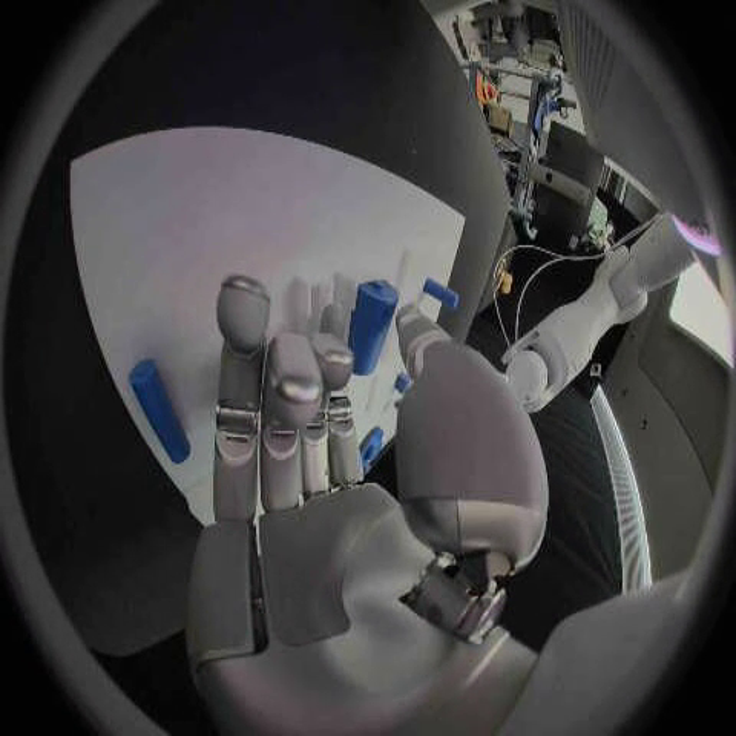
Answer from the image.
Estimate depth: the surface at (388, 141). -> Depth: 119mm.
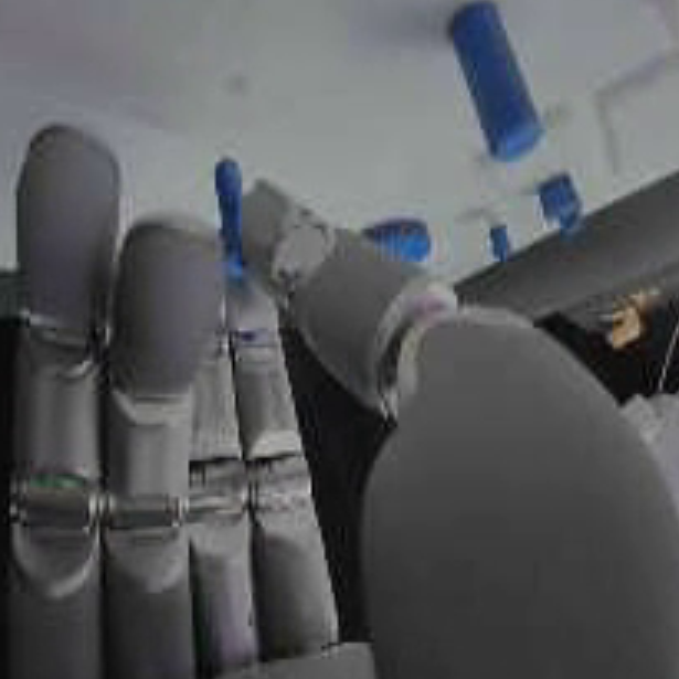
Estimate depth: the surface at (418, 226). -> Depth: 270mm.
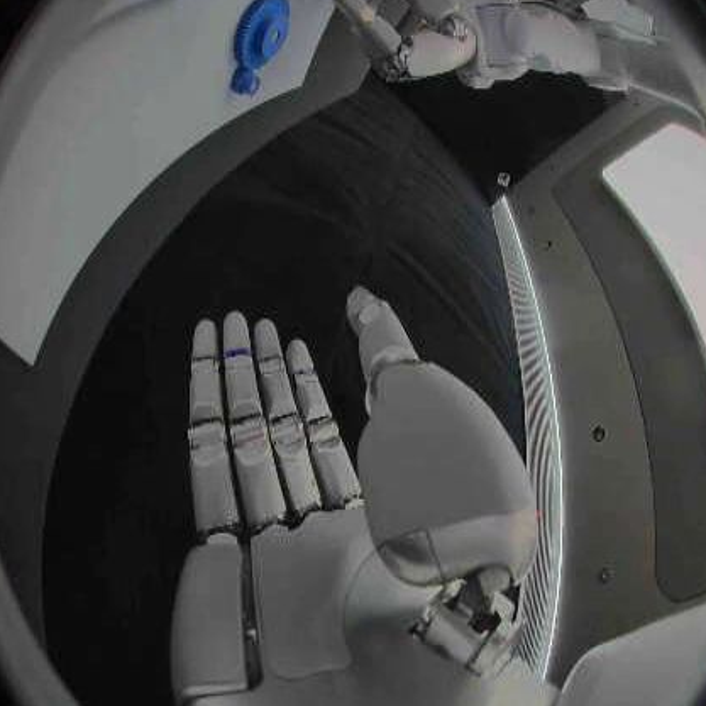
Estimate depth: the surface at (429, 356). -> Depth: 918mm.
